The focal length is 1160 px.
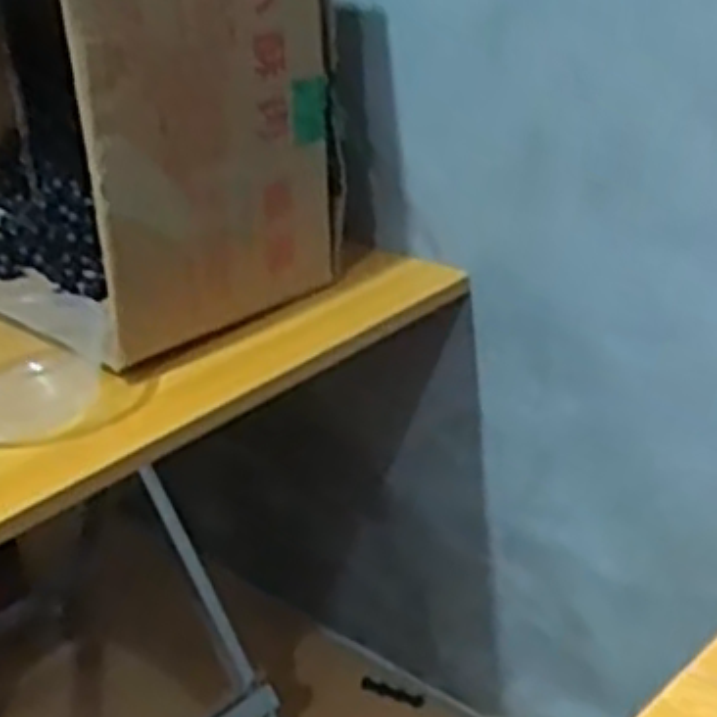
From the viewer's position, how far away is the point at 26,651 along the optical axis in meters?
1.315

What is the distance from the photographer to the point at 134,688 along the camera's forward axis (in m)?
1.191

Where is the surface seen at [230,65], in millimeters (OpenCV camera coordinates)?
(-87, -198, 800)

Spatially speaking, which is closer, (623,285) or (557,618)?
(623,285)

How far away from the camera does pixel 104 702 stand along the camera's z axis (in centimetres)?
123.9

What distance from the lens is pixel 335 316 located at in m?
0.882

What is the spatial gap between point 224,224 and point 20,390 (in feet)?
0.601

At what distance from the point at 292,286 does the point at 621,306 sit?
25.3cm

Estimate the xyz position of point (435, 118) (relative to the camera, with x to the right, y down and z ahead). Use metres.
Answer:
(0.058, -0.181, 0.892)

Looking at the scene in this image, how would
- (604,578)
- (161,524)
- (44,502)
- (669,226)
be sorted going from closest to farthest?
(44,502) < (669,226) < (604,578) < (161,524)

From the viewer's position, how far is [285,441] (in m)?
1.267

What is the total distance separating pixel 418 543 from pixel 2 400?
1.638 ft

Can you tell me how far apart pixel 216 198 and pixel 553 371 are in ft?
0.996

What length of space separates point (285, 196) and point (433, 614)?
19.56 inches

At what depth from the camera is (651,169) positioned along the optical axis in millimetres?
790

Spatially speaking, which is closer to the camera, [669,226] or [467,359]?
[669,226]

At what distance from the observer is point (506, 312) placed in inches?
36.89

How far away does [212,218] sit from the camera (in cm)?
81.4

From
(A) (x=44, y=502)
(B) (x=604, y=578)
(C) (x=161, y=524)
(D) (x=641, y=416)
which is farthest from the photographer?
(C) (x=161, y=524)

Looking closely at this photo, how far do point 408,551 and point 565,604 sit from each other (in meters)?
0.196

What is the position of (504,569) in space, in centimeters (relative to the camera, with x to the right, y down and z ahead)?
(13.5, 19.4, 106.2)

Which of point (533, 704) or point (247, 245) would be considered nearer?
point (247, 245)

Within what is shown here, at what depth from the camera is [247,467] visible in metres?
1.270
